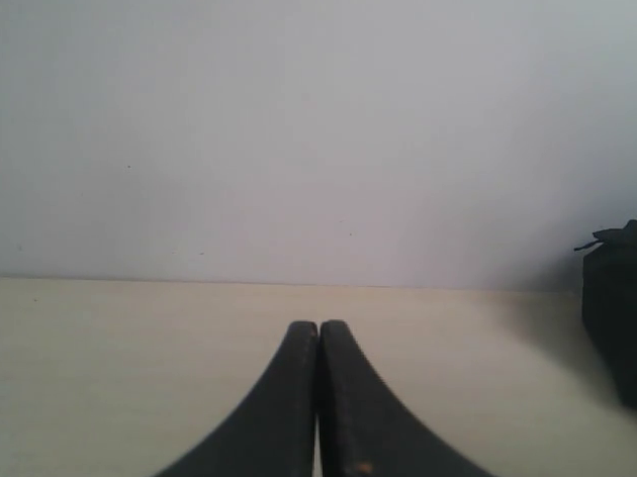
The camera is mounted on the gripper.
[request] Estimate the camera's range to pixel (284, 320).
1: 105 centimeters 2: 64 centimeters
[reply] 2
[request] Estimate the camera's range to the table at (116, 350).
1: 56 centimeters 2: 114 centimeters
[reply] 1
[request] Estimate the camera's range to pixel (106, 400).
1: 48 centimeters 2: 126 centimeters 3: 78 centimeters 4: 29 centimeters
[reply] 1
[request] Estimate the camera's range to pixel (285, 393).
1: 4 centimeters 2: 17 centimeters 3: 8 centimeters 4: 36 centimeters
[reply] 3
